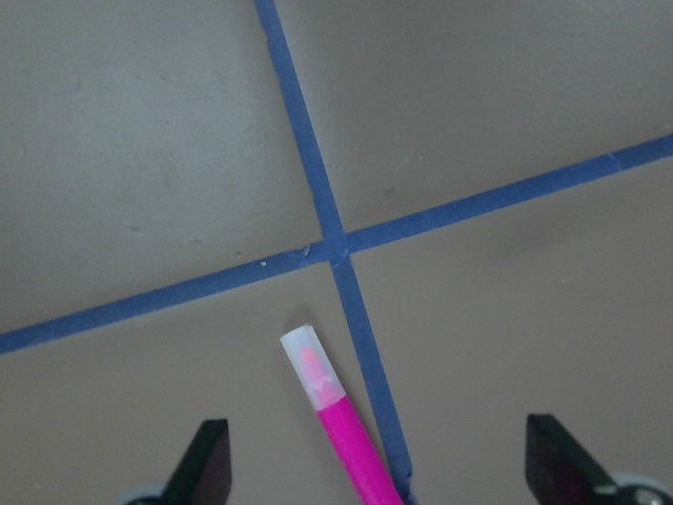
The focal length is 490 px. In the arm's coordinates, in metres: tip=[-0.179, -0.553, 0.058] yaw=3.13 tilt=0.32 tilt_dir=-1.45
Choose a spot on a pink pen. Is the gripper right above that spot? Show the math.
Pink pen: pixel (351, 442)
Going straight down, the gripper lands at: (372, 408)
Offset right in the picture ~ -0.009 m
Offset up in the picture ~ -0.012 m
Picture right, in the arm's axes = (cos(yaw), sin(yaw)) = (cos(3.13), sin(3.13)) = (-1.000, 0.012)
Picture up, in the arm's axes = (-sin(yaw), cos(yaw)) = (-0.012, -1.000)
Move = offset right * picture right + offset up * picture up = -0.009 * (-1.000, 0.012) + (-0.012) * (-0.012, -1.000) = (0.009, 0.012) m
New position = tip + move = (-0.179, -0.553) + (0.009, 0.012) = (-0.170, -0.541) m
Distance to move = sqrt(0.009**2 + 0.012**2) = 0.015 m
Lined up (within 0.02 m)? 0.015 < 0.02, so yes
